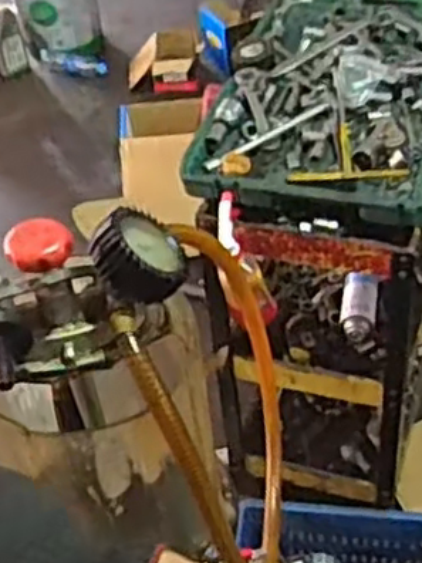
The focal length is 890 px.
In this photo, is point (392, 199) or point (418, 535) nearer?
point (392, 199)

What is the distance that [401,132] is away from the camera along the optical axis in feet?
4.925

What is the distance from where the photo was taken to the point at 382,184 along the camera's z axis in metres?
1.444

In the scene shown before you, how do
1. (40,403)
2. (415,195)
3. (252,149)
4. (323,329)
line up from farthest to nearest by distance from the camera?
1. (323,329)
2. (252,149)
3. (415,195)
4. (40,403)

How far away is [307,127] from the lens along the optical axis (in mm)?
1554

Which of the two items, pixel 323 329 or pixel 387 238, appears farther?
pixel 323 329

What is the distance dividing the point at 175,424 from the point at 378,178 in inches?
34.44

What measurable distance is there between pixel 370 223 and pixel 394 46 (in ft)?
1.747

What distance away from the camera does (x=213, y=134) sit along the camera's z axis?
5.224 ft

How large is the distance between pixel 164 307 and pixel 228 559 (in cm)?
22.8

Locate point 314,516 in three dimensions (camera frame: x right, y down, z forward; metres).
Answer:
(0.201, 0.459, 1.699)

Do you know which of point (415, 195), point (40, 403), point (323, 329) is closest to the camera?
point (40, 403)

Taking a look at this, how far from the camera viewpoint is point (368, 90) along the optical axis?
63.98 inches

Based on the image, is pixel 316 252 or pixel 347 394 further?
pixel 347 394

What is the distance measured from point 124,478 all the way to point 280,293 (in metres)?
1.168

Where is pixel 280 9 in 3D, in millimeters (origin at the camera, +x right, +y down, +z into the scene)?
(149, -560, 1946)

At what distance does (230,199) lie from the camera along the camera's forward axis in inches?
56.12

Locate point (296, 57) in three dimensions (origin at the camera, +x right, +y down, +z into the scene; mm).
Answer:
(165, -422, 1768)

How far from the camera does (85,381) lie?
2.540 feet

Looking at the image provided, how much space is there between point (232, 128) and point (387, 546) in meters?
0.837

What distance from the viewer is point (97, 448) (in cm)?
70.6

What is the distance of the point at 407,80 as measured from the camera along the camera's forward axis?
1.641 m

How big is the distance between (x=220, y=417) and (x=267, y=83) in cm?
64.3
